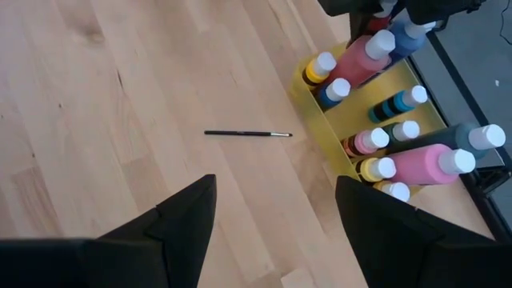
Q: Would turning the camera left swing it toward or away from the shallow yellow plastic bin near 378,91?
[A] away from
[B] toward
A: A
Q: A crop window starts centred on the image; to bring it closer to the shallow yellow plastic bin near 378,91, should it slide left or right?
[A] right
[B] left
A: A
